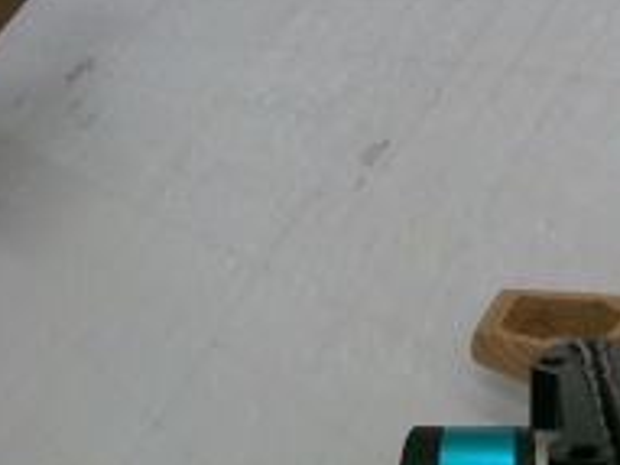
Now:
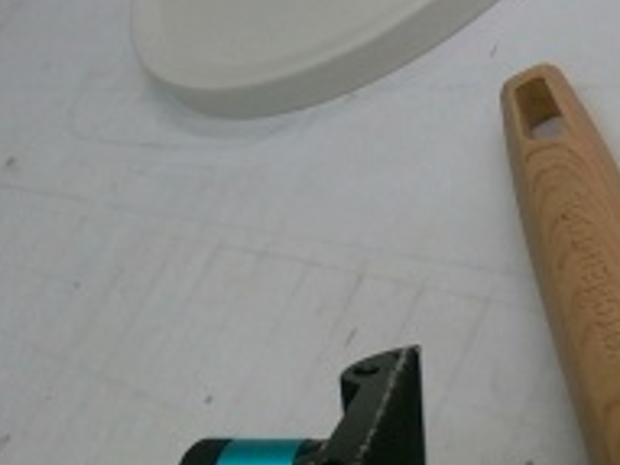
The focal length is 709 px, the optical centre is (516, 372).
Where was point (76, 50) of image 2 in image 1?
out of view
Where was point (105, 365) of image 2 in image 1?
[517, 60]
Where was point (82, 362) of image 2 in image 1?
[481, 62]
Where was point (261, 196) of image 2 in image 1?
out of view
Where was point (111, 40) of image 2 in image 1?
out of view
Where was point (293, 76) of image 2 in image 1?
out of view
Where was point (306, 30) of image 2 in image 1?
out of view
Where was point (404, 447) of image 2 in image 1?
on the gripper
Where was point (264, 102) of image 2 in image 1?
out of view
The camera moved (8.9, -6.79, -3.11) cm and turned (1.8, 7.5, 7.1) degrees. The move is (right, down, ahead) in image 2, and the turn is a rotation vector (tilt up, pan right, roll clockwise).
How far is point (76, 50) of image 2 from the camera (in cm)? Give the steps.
In image 1: out of view, so can't triangulate
Estimated depth: about 31.2 cm
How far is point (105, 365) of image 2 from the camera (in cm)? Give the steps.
In image 1: (517, 60)
Lens distortion: small
Without the rotation = (517, 60) rotated by (-1.8, -7.5, -7.1) degrees = (387, 91)
Disparity in x = 387 - 105 = 282 px
Pixels from centre = 387 - 516 = -129 px
Depth = (focal length * move right - pixels from centre * move ahead) / disparity = (709 * 8.9 - (-129) * (-3.11)) / 282 = (6310.1 - 401.19) / 282 = 5908.91 / 282 = 21.0 cm
